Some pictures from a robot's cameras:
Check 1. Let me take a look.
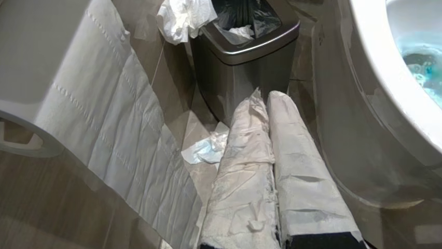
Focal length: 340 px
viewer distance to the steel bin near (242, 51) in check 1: 0.612m
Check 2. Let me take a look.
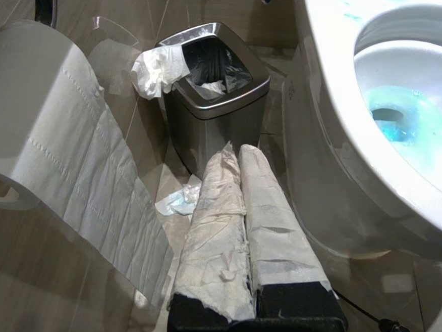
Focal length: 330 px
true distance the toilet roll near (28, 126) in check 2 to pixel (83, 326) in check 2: 0.405m
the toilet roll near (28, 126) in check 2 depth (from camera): 0.179m
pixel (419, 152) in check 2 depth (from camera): 0.620m
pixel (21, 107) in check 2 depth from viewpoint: 0.180m
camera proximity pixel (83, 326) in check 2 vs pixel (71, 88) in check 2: pixel (71, 88) in check 2
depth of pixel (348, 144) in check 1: 0.728m
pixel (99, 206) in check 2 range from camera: 0.269m
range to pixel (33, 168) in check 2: 0.178m
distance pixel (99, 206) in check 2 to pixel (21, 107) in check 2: 0.113m
